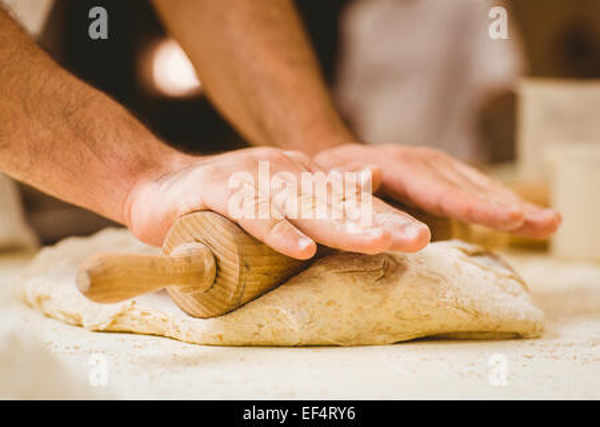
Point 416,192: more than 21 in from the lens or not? yep
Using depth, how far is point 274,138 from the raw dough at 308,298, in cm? 27.8
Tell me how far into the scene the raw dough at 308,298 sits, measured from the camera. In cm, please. 68.4
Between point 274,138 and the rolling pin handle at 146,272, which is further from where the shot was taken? point 274,138
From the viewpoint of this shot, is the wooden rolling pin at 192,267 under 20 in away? nope
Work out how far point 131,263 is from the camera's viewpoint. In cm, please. 61.7
